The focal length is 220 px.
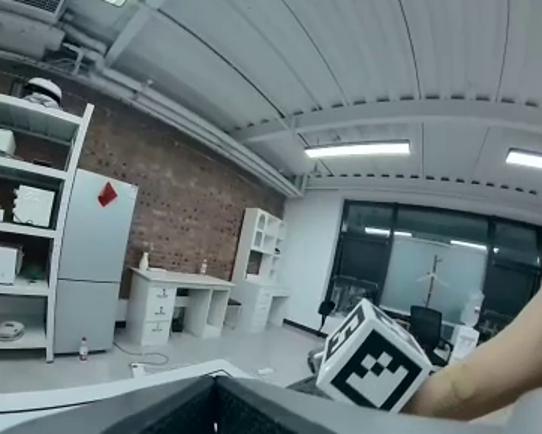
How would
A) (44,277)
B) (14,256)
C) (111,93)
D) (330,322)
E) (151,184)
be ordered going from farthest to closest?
(330,322) → (151,184) → (111,93) → (44,277) → (14,256)

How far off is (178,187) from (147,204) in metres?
0.489

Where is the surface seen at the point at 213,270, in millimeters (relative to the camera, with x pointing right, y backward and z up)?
(-844, -3234, -783)

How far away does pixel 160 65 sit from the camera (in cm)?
205.4

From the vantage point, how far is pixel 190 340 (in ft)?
7.379

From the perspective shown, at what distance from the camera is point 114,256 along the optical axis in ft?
4.961

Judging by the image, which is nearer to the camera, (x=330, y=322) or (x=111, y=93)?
(x=111, y=93)

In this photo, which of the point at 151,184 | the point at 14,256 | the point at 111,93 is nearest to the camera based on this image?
the point at 14,256

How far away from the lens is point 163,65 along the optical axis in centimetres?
205.5

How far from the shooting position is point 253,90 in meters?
2.448

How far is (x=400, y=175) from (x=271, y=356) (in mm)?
3460

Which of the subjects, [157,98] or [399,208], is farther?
[399,208]

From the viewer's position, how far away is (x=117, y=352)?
4.816 ft

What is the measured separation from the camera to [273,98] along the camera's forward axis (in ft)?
8.394

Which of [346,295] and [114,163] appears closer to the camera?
[114,163]

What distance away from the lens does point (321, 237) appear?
4.315 meters

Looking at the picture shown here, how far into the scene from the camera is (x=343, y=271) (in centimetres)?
425.7

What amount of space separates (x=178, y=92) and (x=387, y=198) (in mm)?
3673

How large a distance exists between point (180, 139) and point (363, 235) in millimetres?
3468

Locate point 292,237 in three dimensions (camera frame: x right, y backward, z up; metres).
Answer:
(0.431, -4.543, -0.389)

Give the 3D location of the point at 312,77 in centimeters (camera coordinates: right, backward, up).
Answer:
(43.7, -216.8, 135.1)

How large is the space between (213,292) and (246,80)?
251.6 centimetres

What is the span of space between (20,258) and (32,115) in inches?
42.86
